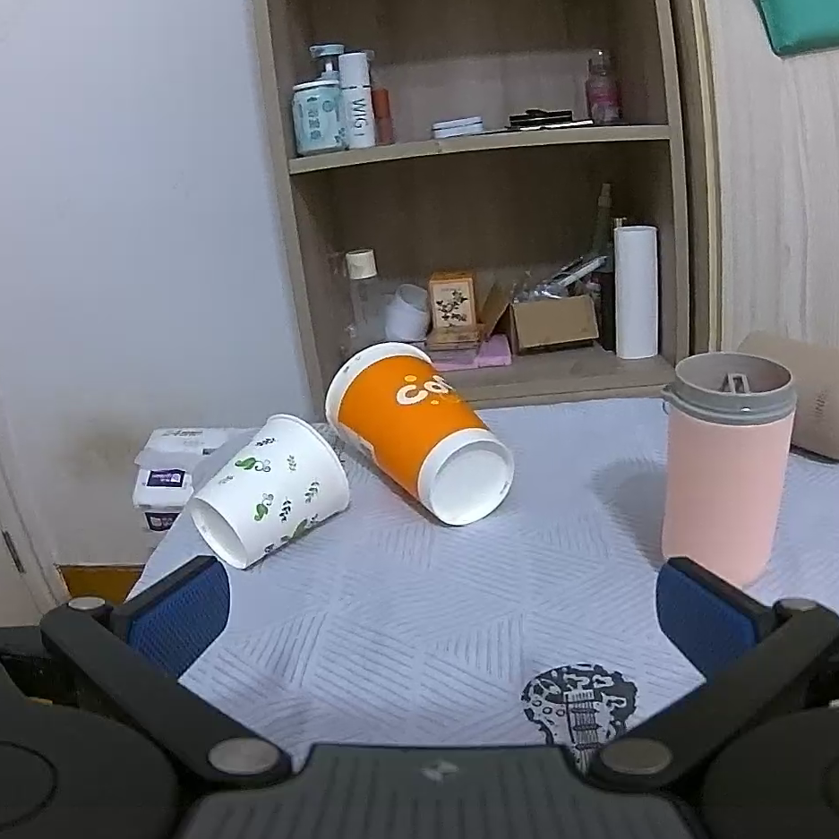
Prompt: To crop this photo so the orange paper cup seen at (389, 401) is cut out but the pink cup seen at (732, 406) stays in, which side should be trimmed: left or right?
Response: Left

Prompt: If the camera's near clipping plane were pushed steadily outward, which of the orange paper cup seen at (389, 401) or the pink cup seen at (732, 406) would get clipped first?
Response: The pink cup

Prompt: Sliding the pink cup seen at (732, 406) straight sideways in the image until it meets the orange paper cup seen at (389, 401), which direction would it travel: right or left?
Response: Left

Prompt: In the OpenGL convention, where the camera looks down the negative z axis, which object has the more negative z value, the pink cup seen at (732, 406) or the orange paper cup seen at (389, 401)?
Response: The orange paper cup

